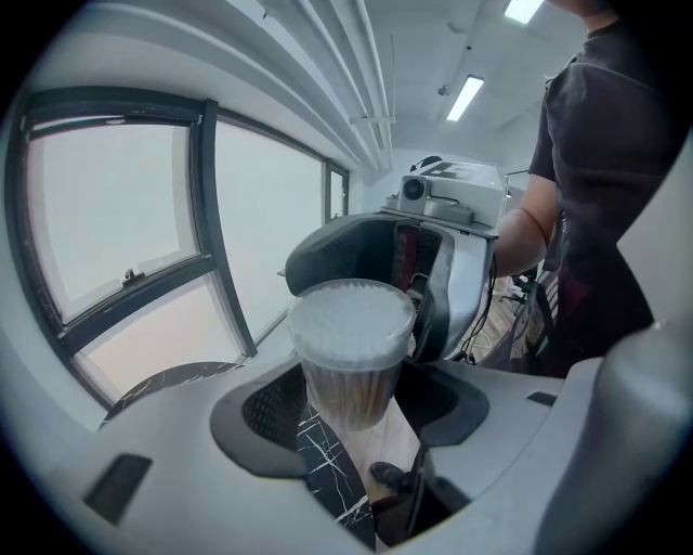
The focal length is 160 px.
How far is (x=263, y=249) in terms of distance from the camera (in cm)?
125.4

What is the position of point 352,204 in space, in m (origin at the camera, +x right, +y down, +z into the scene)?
(0.079, -1.364, 2.950)

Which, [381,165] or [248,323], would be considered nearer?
[248,323]

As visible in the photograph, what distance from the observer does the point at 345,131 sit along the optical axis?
148.4cm

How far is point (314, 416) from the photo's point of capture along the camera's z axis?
32.4cm

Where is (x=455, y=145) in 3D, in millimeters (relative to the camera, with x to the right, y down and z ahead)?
(2352, -2874, 2649)

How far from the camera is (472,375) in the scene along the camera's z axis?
0.062m

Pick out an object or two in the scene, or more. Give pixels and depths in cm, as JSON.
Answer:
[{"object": "cotton swab container", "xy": [349, 337], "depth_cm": 7.6}]

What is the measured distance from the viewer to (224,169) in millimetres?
765

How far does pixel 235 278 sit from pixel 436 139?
4.402m

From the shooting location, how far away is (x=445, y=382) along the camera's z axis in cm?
6.2

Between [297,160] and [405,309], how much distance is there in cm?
187.6

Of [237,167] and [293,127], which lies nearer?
[237,167]

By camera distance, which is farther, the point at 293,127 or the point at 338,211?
the point at 338,211

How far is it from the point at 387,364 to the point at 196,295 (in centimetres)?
110.7

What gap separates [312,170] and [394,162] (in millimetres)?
2414

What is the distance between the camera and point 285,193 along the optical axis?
138.6cm

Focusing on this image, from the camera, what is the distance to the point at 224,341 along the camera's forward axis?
37.23 inches
